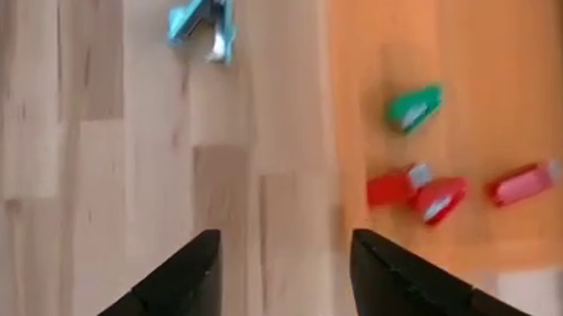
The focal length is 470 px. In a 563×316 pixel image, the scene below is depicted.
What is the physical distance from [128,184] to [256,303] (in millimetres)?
115

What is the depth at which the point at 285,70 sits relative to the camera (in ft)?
1.076

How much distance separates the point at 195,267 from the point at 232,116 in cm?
24.2

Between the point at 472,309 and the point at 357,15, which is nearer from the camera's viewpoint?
the point at 472,309

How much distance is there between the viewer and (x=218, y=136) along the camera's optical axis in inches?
12.45

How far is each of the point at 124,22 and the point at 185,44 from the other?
0.044m

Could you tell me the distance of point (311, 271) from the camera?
315 mm

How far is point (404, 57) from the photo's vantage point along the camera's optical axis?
0.341 meters

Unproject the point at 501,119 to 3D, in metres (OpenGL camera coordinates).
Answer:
(0.156, 0.027, -0.345)

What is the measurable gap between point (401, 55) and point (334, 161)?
0.091m

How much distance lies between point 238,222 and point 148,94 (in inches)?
4.15

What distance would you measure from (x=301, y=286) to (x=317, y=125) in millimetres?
109

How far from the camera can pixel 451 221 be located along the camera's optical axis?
0.331m

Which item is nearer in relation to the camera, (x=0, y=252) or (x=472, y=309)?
(x=472, y=309)

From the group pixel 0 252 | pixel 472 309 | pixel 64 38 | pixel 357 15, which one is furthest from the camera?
pixel 357 15

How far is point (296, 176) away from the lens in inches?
12.62

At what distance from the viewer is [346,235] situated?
0.321m

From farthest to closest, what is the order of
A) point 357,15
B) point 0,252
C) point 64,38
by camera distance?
1. point 357,15
2. point 64,38
3. point 0,252

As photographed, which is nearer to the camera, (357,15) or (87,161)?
(87,161)

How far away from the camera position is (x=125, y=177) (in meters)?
0.305

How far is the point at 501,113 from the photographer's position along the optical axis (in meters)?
0.345

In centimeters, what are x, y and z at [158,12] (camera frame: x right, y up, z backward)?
(-8.5, 10.0, -32.0)

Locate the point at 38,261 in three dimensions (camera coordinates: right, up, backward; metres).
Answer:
(-0.157, -0.067, -0.290)
